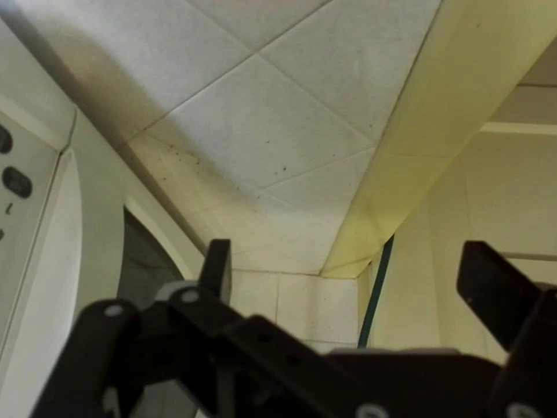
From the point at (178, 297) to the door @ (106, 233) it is 11.3cm.
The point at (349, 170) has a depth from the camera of 30.2cm.
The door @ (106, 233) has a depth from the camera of 21.0cm.
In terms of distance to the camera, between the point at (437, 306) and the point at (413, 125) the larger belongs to the point at (437, 306).
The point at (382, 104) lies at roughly 23.4cm from the camera.
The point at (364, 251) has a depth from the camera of 46.0cm.
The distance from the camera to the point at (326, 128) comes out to 25.8cm.
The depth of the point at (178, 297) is 11.4cm.
